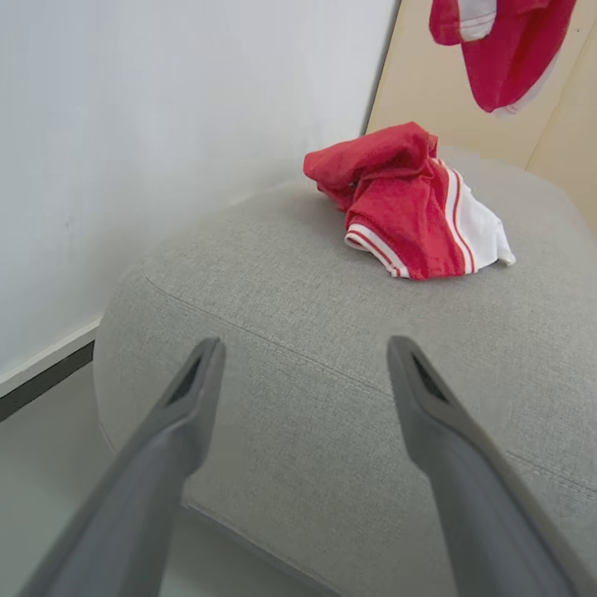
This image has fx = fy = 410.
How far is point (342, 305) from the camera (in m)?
0.350
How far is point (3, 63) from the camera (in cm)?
40.4
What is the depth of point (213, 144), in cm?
79.0
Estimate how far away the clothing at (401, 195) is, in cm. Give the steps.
Actual size ≈ 15.4 cm
Edge pixels: (366, 135), (449, 275)
Size in pixels = √((449 − 366)² + (275 − 135)²) = 163 px
Depth = focal length × actual size / size in pixels = 410 × 15.4 / 163 = 38.7 cm
